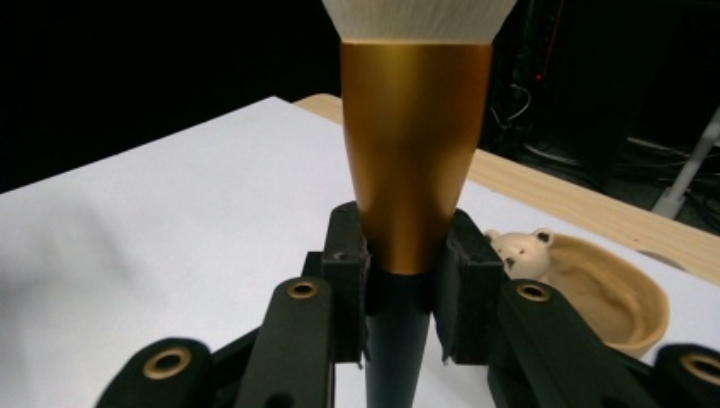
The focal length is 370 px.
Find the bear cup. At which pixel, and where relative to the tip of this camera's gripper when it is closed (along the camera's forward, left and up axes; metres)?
(595, 288), offset (0.099, -0.127, -0.042)

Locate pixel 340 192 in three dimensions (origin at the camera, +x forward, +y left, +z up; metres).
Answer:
(0.389, 0.020, 0.011)

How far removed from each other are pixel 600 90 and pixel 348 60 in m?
1.56

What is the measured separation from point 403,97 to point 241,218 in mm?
327

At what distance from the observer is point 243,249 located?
0.33 metres

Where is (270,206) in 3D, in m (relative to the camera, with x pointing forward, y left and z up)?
(0.376, 0.090, -0.003)

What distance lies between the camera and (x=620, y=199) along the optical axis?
1.47 meters

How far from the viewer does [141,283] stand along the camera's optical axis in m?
0.30

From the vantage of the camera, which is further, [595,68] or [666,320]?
[595,68]

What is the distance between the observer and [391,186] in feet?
0.23

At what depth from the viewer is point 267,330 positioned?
0.189ft

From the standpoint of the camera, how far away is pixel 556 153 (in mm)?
1631

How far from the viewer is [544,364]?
0.167ft

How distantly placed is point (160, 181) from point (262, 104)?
21.9 centimetres

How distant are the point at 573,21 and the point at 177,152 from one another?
1567mm

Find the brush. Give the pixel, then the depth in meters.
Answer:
(415,160), 0.067 meters

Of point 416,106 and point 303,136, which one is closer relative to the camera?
point 416,106

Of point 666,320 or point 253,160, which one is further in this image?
point 253,160

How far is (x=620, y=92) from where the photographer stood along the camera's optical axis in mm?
1212
